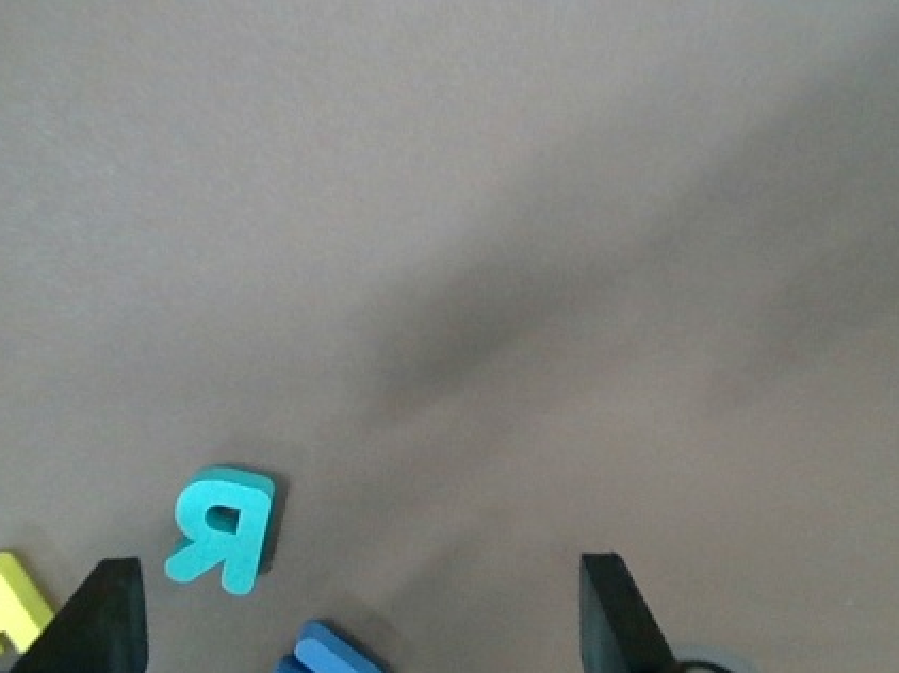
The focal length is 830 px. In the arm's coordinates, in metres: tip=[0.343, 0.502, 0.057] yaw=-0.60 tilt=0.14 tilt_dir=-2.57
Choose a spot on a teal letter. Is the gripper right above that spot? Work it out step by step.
Teal letter: at (222, 527)
Going straight down, the gripper lands at: (389, 433)
Gap right in the picture ~ -0.046 m
Gap up in the picture ~ -0.025 m
Picture right, in the arm's axes = (cos(yaw), sin(yaw)) = (cos(-0.60), sin(-0.60)) = (0.825, -0.565)
Picture up, in the arm's axes = (-sin(yaw), cos(yaw)) = (0.565, 0.825)
Move = gap right * picture right + gap up * picture up = -0.046 * (0.825, -0.565) + (-0.025) * (0.565, 0.825) = (-0.052, 0.005) m
Goal = tip + move = (0.343, 0.502) + (-0.052, 0.005) = (0.291, 0.507) m
Distance to move = sqrt((-0.052)**2 + 0.005**2) = 0.052 m
Lined up (within 0.02 m)? 0.052 >= 0.02, so no
